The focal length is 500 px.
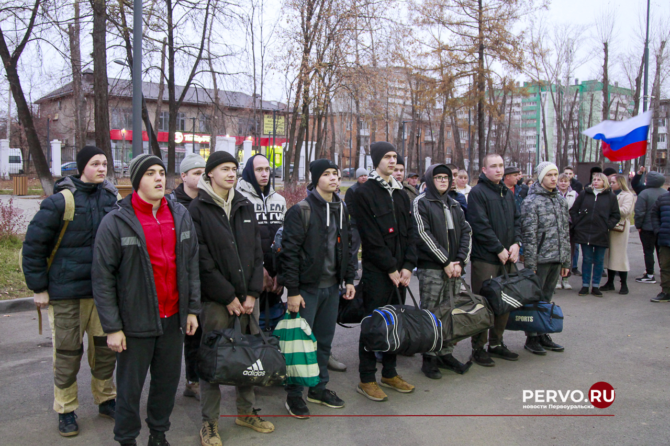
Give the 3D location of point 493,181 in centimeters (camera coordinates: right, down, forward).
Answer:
(170, -44, 535)

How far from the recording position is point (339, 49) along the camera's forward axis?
1967 centimetres

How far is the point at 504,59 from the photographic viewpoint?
19.8 metres

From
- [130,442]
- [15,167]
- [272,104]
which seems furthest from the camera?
[272,104]

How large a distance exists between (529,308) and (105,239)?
4.26m

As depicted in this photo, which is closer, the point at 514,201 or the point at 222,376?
the point at 222,376

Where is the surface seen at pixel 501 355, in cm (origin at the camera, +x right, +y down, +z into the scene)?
(179, 143, 536)

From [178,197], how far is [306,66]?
15665 mm

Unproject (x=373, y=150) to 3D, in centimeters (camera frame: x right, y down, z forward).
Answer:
(36, -68, 464)

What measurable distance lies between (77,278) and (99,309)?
760 millimetres

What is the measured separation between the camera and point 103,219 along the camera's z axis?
3152 mm

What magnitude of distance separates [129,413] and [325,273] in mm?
1742

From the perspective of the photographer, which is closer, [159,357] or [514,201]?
[159,357]

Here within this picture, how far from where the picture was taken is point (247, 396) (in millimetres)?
3836

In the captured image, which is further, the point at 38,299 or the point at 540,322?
the point at 540,322

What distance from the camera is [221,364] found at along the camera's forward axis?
3383mm

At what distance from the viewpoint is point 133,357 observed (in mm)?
3178

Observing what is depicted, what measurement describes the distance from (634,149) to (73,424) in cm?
1054

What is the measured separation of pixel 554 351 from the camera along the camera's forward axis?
5.57 meters

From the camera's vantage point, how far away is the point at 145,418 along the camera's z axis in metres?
3.88

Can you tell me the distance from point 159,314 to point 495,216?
361cm

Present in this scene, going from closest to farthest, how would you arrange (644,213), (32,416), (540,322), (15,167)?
(32,416) < (540,322) < (644,213) < (15,167)

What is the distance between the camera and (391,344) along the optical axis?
13.4 feet
